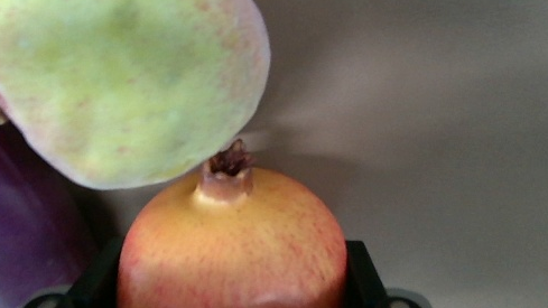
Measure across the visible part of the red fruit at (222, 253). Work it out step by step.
Actual size ≈ 6.5 cm
Edges: (122, 253), (345, 253)
Size in the image = 345 − 122 = 223 px
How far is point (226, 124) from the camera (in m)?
0.108
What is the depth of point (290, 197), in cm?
13.2
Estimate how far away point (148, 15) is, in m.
0.090
